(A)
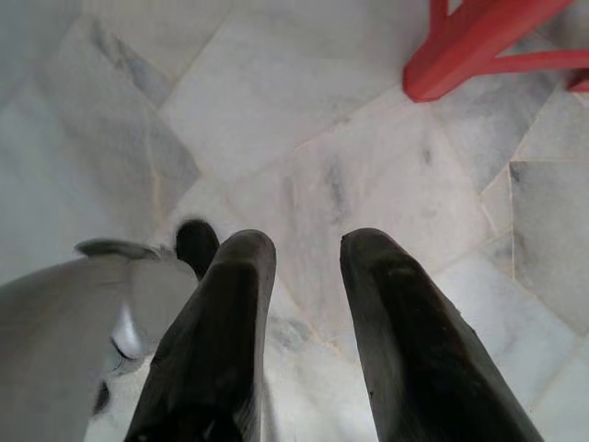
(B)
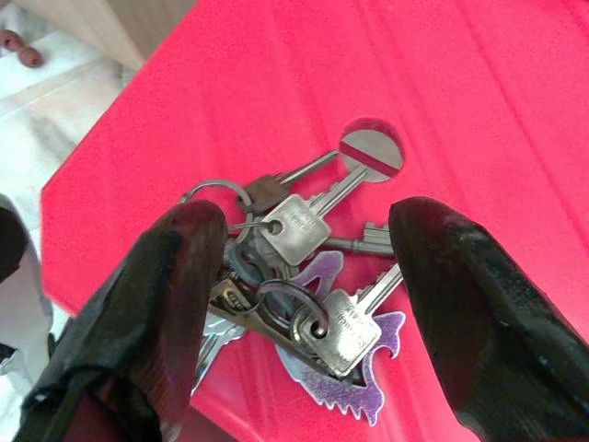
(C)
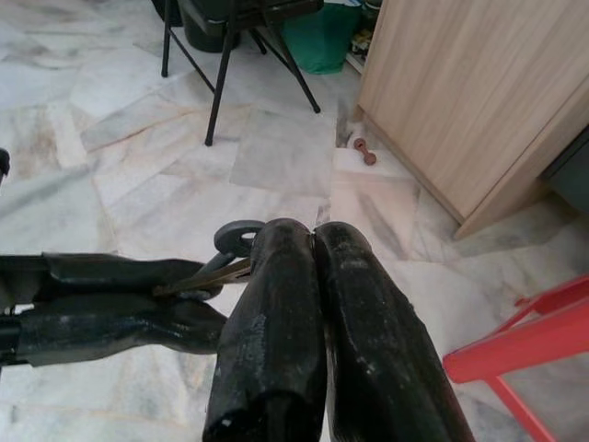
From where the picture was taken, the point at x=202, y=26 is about 978 mm away.
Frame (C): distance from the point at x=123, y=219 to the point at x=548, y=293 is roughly 1088 mm
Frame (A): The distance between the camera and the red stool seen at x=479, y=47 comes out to 461 mm.
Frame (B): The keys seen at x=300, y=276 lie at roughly 131 mm from the camera.
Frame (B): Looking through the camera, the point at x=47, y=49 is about 823 mm away.
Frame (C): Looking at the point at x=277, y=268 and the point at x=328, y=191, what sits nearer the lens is the point at x=277, y=268.
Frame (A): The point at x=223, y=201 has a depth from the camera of 646 mm.
